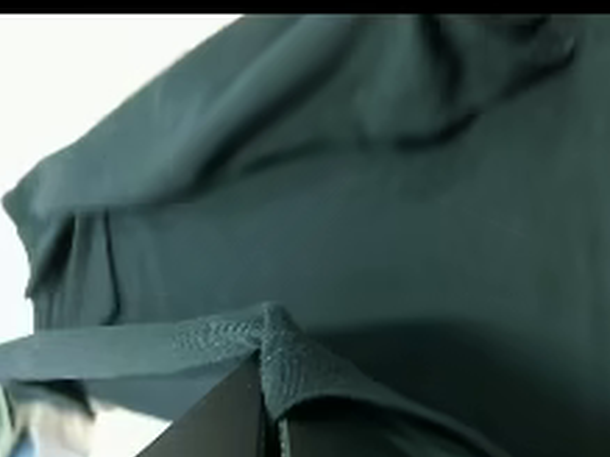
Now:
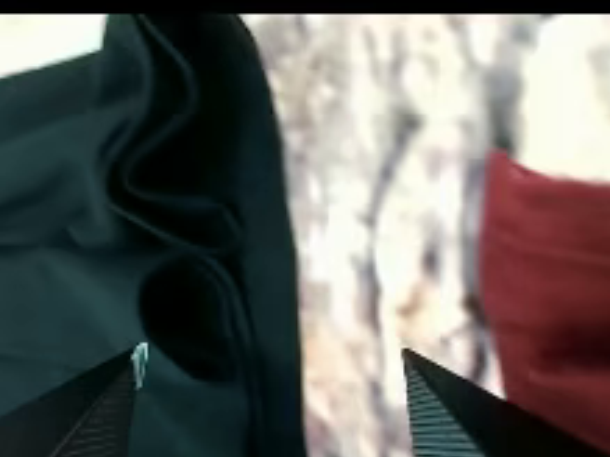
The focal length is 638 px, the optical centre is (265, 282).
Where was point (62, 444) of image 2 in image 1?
on the gripper
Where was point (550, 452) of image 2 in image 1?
on the gripper
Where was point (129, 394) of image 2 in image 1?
on the gripper
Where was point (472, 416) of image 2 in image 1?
on the gripper
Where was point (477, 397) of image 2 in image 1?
on the gripper
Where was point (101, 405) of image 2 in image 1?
on the gripper
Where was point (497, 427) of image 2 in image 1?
on the gripper
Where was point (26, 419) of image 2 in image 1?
on the gripper
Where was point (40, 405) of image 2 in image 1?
on the gripper
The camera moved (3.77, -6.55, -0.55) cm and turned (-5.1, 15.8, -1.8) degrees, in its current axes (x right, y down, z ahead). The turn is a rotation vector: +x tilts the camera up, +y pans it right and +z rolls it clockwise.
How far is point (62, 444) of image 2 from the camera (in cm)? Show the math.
Match in image 1: it moves with the camera, so can't triangulate
Depth by eye ≈ 14.1 cm
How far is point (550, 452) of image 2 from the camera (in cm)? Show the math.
Match in image 1: it moves with the camera, so can't triangulate
Depth by eye ≈ 13.4 cm
